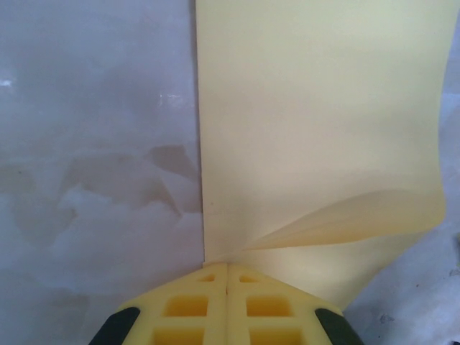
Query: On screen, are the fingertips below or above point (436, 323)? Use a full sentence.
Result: In the 2D image, the fingertips are above point (436, 323).
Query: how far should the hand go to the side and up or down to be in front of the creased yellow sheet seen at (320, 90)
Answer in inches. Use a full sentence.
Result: Centering the claw on the creased yellow sheet means moving it 1.1 in right and 2.3 in up.
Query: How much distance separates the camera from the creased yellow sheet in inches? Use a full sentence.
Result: The creased yellow sheet lies at roughly 3.4 in from the camera.
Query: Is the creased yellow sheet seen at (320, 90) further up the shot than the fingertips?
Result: Yes.
